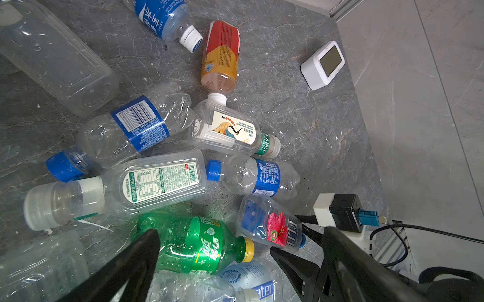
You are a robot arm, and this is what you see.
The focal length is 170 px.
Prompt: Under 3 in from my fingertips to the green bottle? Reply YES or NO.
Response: NO

